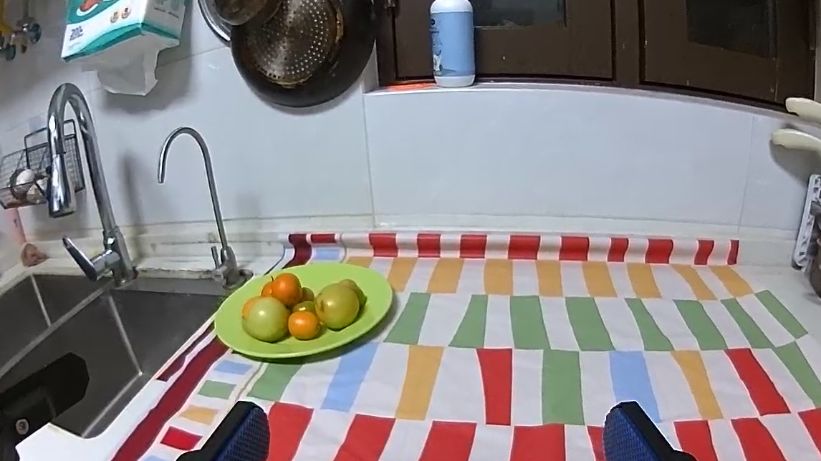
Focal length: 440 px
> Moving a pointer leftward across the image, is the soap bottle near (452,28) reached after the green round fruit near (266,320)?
no
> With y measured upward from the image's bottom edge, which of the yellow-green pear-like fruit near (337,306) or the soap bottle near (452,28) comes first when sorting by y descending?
the soap bottle
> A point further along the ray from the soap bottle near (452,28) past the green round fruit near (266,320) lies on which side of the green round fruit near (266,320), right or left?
left
